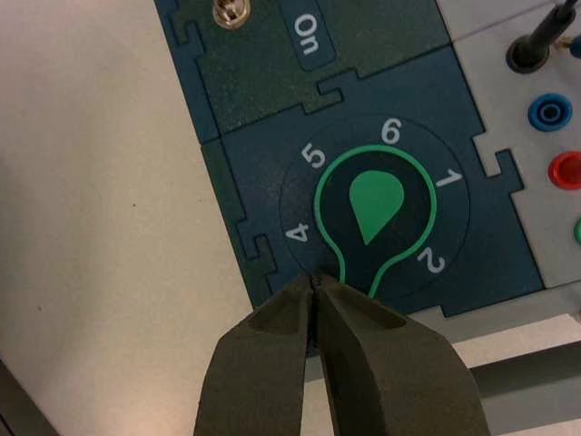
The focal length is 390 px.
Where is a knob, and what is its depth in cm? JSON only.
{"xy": [374, 205], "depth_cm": 13.5}
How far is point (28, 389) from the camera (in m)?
0.286
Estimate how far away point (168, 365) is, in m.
0.262
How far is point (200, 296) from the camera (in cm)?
25.8
